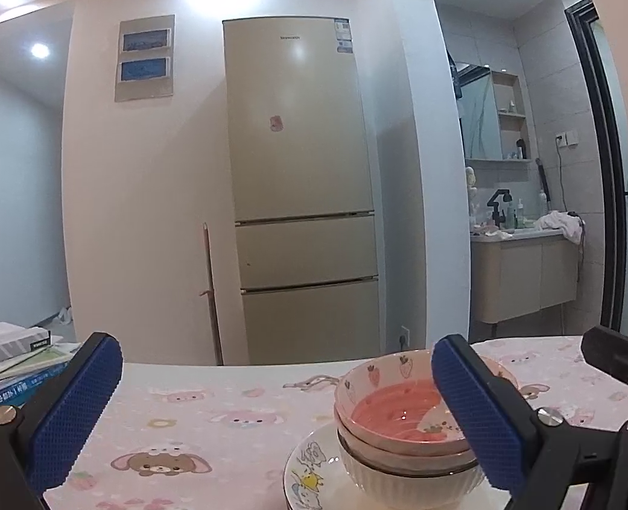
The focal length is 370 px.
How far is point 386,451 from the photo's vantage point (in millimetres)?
177

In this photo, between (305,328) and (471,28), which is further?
(471,28)

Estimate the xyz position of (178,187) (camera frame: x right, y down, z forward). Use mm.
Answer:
(-654, -322, 1688)

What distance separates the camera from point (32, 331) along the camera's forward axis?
45.7 cm

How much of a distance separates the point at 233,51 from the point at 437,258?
46.38 inches

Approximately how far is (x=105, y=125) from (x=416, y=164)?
5.016ft

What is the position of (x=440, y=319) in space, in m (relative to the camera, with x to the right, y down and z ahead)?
(0.559, 0.287, 1.561)

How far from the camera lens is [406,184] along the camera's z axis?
1.632m

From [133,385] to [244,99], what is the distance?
1088 mm

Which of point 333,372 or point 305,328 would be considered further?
point 305,328

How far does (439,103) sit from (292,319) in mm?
1110

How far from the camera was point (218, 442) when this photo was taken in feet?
1.153

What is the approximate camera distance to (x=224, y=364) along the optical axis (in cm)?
153.1

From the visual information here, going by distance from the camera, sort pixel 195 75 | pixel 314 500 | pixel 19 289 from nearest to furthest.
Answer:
pixel 314 500 → pixel 195 75 → pixel 19 289

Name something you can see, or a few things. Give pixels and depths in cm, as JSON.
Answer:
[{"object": "top pink-glazed strawberry-print ceramic bowl", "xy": [403, 405], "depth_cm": 27.0}, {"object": "ribbed white bowl", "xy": [415, 483], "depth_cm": 17.4}, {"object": "pink cartoon tablecloth", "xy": [186, 441], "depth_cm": 34.7}]

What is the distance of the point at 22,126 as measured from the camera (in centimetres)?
254.3

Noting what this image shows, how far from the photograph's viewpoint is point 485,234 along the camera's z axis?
1.598m

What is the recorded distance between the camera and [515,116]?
2013 mm
